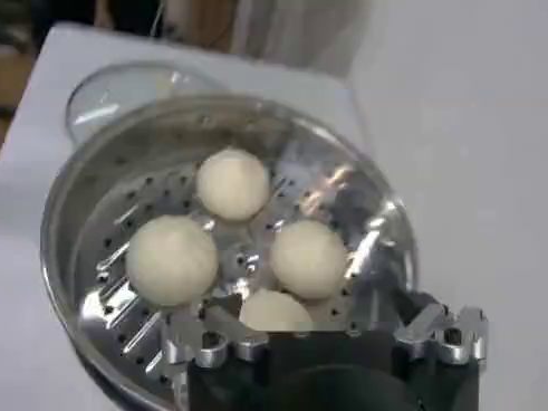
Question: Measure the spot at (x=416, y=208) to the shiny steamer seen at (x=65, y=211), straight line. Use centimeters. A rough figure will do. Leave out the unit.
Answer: 48

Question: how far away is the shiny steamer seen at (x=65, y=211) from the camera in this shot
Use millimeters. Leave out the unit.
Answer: 284

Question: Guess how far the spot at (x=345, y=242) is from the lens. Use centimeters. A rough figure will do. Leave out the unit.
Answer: 37

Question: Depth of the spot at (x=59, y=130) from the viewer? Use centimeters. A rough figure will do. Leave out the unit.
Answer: 60

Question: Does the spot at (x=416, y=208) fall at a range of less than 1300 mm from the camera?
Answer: yes

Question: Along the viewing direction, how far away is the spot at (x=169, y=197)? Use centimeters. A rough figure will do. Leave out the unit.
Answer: 38

